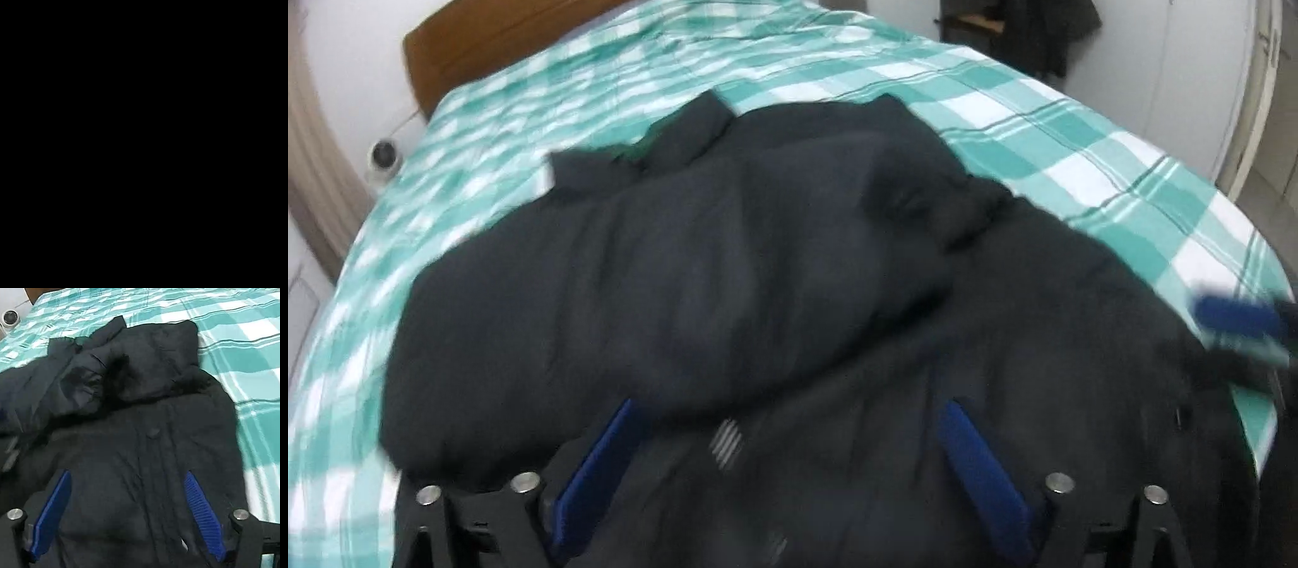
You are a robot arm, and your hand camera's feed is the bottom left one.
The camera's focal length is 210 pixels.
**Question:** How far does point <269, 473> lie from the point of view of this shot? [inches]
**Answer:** 6.8 inches

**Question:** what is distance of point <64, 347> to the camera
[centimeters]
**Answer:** 46.0 centimeters

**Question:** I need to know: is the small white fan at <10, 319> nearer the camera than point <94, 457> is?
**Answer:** no

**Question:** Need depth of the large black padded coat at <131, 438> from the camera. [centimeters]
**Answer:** 21.6 centimeters

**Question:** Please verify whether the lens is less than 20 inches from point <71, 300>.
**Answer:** no

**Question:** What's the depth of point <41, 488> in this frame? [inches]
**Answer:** 7.8 inches

